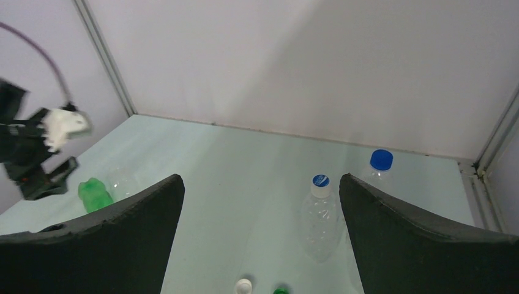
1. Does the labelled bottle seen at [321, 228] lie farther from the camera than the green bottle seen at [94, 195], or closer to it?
closer
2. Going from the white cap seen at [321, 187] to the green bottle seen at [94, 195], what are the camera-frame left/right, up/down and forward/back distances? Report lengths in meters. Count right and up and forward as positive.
(-0.491, -0.060, 0.254)
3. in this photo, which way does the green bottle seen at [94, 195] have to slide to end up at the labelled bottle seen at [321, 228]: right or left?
right
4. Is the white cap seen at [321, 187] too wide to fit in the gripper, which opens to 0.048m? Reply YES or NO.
NO
